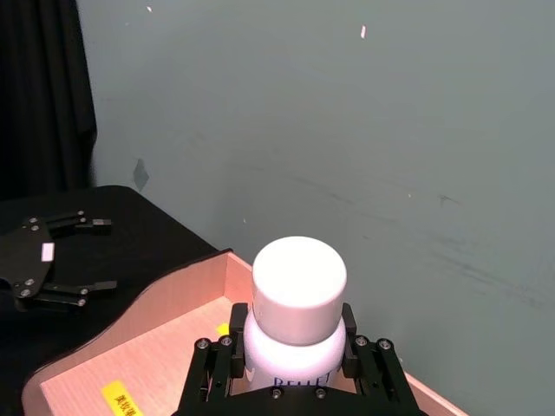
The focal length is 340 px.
[request] I need to know which is nearer the camera, point (398, 228) or point (460, 20).
[reply] Point (460, 20)
[request] I need to know which is nearer the camera, point (509, 282) or point (373, 167).
[reply] Point (509, 282)
[request] Where along the depth axis is point (240, 265), counting from the camera, in m?
[reply] 0.336 meters
[request] Is the camera more than 0.14 meters away from point (412, 43)? (yes/no)
[reply] Yes
[request] Estimate the true distance between point (509, 282) and point (373, 167). In m, please.
[reply] 0.171 meters
[request] What depth would a depth sensor at the camera report for point (480, 307), in m?
[reply] 0.335 meters
